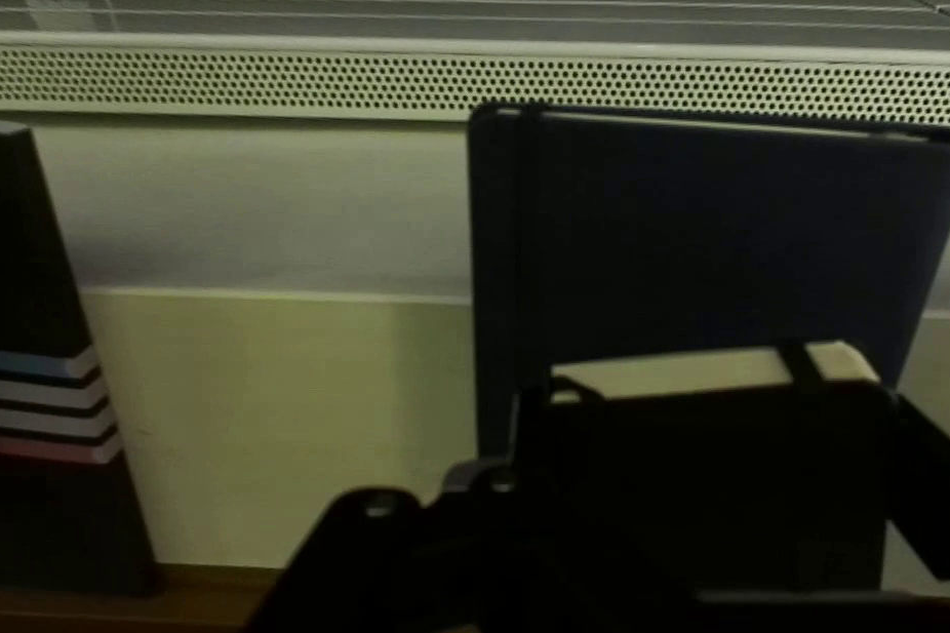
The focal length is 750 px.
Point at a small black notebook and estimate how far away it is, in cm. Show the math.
Pixel: (682, 231)
Edge pixels: (473, 280), (932, 280)
Span in pixels = 932 − 473 = 459 px
Real span ≈ 13.9 cm
Depth = focal length × real span / span in pixels = 750 × 13.9 / 459 = 22.7 cm
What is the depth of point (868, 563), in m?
0.164
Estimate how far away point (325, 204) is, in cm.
32.5
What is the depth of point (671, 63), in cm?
38.9
